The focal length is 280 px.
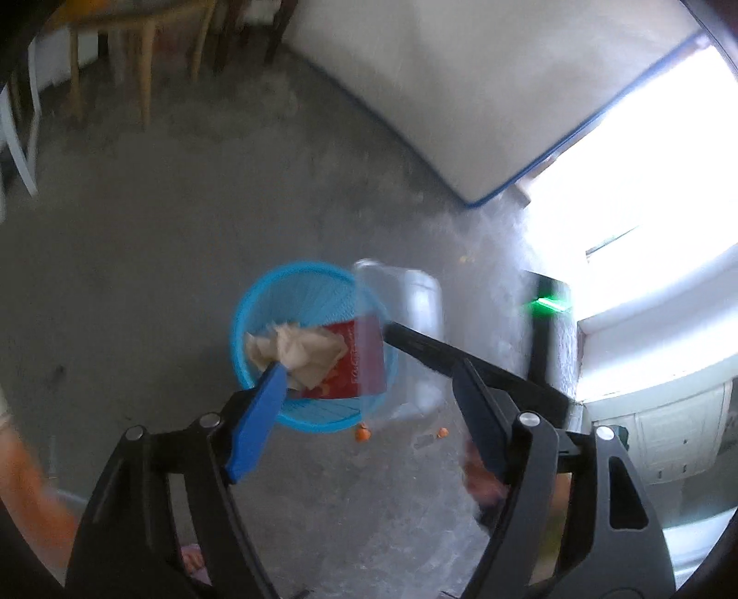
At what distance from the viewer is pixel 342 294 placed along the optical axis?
487mm

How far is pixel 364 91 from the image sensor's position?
39.93 inches

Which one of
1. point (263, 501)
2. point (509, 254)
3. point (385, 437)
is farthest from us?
point (509, 254)

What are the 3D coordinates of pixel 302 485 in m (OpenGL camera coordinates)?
(-0.146, -0.407, -0.489)

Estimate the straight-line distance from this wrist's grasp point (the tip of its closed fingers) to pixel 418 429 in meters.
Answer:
0.630

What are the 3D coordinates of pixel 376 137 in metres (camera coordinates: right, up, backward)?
(0.020, 0.632, -1.015)

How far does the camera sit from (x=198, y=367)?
0.483m

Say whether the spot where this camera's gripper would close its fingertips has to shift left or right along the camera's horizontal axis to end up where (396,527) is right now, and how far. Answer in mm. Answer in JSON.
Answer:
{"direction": "right", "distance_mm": 64}

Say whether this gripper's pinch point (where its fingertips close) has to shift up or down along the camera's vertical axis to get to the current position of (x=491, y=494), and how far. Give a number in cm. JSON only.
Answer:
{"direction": "down", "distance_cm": 12.4}

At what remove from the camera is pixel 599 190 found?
1.570 m

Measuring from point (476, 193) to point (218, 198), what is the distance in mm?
955

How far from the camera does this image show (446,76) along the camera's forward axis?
80.5cm

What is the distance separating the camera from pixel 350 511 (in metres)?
0.508

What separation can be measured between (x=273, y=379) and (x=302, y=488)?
54.1 centimetres

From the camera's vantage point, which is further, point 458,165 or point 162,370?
point 458,165

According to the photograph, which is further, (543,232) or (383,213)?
(543,232)

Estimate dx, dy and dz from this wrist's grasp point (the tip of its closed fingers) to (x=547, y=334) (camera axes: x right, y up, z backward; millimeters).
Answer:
(130, 5, -48)

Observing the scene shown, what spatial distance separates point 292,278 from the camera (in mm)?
436

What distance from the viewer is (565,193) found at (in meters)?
1.767

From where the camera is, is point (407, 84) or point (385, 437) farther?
point (407, 84)

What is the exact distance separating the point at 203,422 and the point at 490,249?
3.854 feet

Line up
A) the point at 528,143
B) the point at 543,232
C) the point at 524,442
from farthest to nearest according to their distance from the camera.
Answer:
1. the point at 543,232
2. the point at 528,143
3. the point at 524,442

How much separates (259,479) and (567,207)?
8.356ft

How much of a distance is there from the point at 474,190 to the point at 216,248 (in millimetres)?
976

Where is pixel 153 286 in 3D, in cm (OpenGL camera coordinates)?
(-47.4, 1.7, -48.5)

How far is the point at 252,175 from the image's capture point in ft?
2.276

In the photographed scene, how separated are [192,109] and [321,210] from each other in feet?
2.037
